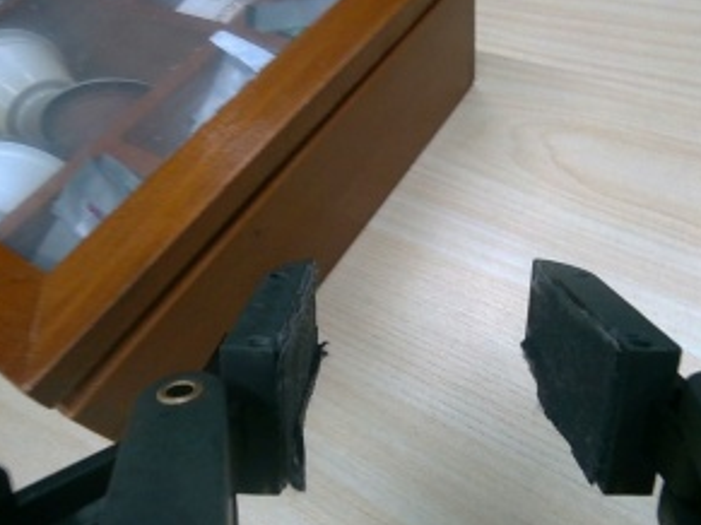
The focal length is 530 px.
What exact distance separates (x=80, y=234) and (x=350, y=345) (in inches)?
3.35

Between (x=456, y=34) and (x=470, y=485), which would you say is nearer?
(x=470, y=485)

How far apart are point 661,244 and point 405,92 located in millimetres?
100

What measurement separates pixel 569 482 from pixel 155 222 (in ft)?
0.407

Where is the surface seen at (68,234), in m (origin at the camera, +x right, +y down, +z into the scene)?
(-0.078, -0.008, 0.149)

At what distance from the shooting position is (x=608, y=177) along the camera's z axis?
0.616 feet

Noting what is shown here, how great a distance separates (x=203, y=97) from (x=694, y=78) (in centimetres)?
19.4

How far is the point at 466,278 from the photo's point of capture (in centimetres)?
17.6

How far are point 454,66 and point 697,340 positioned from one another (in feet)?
0.435

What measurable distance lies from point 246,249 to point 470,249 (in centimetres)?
8.0

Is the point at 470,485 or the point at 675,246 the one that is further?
the point at 675,246

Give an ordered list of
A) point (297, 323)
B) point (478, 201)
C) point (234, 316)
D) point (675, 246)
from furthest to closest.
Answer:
1. point (478, 201)
2. point (675, 246)
3. point (234, 316)
4. point (297, 323)

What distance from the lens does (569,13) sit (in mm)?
247

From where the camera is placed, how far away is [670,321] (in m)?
0.152

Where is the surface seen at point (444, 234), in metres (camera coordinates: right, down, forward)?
(0.034, -0.010, 0.188)

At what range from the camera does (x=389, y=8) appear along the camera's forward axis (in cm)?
16.3

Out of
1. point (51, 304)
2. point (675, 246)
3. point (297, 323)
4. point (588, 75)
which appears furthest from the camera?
point (588, 75)

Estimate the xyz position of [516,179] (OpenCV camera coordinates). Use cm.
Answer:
(6.3, -3.2, 19.6)

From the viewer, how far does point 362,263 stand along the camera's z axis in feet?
0.616

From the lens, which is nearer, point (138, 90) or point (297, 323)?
point (297, 323)

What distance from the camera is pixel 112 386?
123 mm

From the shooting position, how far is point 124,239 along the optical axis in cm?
12.7

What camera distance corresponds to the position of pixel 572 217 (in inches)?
7.12
